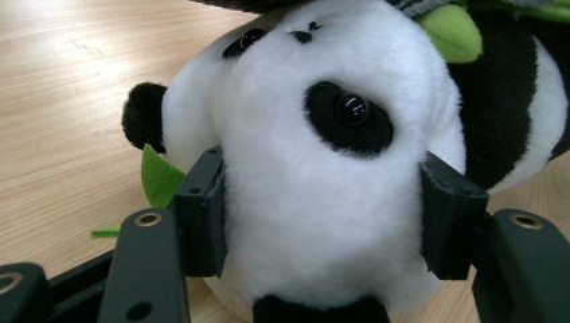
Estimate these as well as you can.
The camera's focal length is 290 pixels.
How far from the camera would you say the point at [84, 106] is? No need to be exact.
18 cm
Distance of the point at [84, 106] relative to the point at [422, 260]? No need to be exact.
20 cm
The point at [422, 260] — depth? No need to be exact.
8 cm
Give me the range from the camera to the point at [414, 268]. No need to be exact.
8 cm
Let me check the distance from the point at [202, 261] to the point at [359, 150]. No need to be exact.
5 cm
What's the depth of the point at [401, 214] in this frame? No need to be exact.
8 cm
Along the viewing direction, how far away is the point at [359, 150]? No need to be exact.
8 cm
